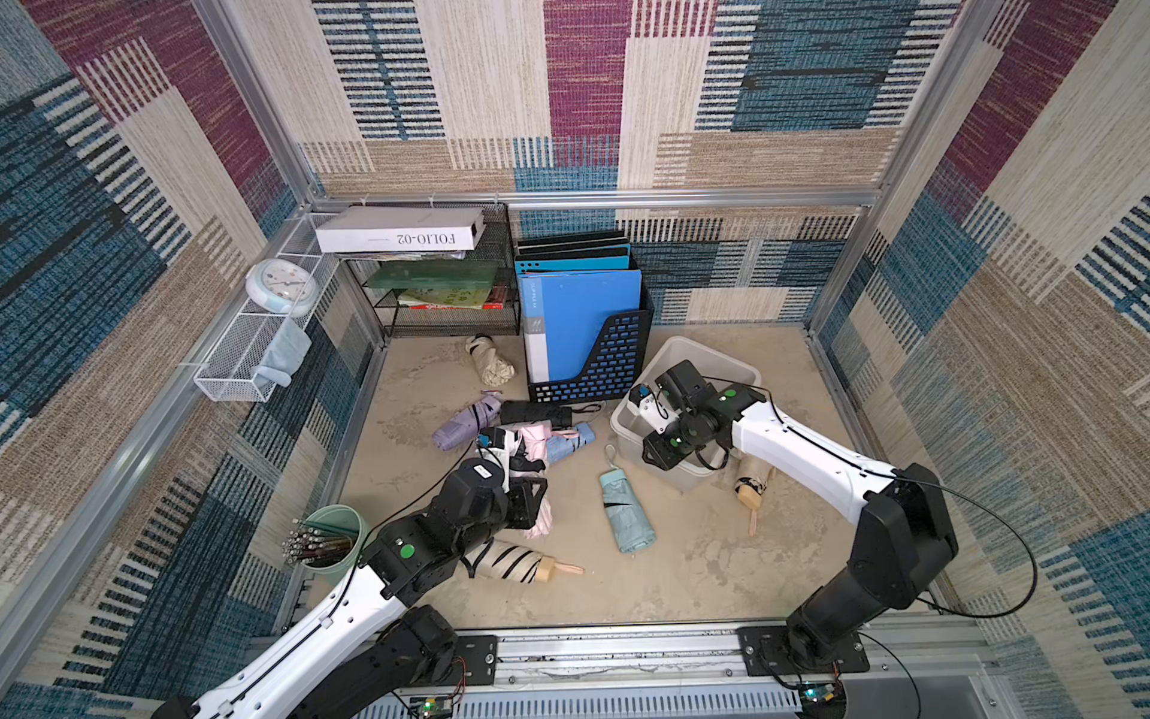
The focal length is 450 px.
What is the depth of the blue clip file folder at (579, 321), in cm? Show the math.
Physical size ~ 22.8 cm
Endpoints: (579, 268), (579, 374)
Size in pixels = 374 - 268 = 106 px
Depth = focal length * physical size / size in pixels = 450 * 22.8 / 106 = 96.8 cm
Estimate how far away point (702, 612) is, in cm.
79.7
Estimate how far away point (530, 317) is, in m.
0.932
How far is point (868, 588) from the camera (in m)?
0.490
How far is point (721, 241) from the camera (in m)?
1.074
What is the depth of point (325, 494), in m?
1.000
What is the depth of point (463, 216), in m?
0.872
